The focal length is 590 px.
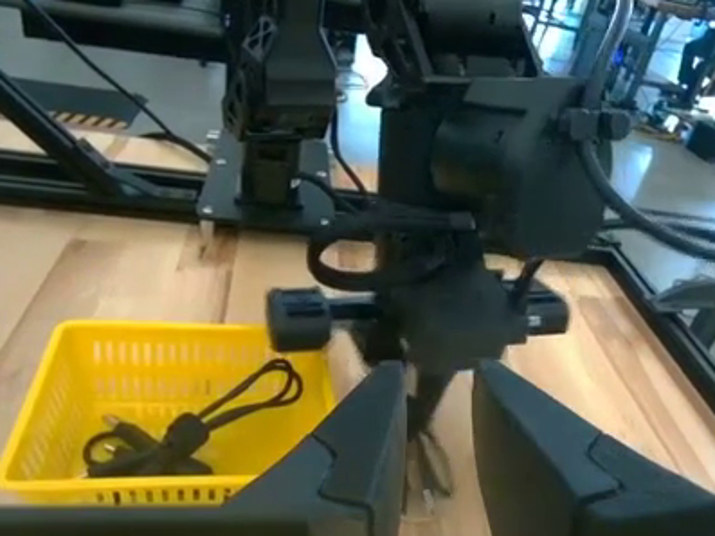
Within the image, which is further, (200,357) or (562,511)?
(200,357)

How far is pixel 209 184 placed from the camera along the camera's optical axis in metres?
0.577

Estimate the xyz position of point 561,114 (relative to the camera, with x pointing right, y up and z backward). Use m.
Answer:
(0.084, 0.063, -0.237)

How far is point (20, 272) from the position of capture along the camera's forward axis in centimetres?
46.0

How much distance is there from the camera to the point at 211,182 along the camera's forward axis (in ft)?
1.896

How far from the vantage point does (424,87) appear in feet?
0.891

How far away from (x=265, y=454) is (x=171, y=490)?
8.6cm

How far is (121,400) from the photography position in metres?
0.362

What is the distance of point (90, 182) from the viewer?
535mm

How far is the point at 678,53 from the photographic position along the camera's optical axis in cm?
451.6

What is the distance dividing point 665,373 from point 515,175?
1.105 ft

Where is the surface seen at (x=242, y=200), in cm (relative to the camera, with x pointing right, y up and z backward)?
(-10.7, 6.3, -55.8)

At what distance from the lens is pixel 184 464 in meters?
0.315

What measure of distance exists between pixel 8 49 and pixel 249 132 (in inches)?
125.92

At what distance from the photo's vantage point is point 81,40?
93.4 centimetres

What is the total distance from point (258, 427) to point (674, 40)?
520.2cm

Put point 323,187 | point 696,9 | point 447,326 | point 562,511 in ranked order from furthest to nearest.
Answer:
1. point 696,9
2. point 323,187
3. point 447,326
4. point 562,511

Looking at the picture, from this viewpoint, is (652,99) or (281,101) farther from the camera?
(652,99)

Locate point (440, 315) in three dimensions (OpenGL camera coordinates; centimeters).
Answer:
(4.2, -2.4, -29.0)

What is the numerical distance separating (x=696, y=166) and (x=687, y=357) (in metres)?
3.860

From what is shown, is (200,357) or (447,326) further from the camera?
(200,357)

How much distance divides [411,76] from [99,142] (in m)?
0.501

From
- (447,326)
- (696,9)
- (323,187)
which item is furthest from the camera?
(696,9)
